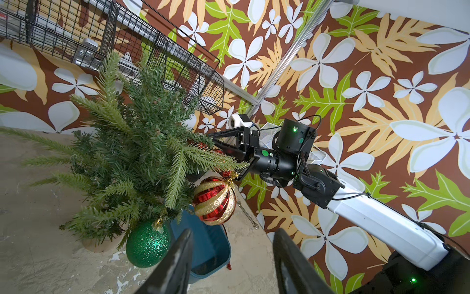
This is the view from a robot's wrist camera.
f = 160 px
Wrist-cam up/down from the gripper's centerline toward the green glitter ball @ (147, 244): Down.
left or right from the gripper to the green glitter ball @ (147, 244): Left.
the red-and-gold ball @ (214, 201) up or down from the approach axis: Down.
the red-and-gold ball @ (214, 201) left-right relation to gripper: Left.
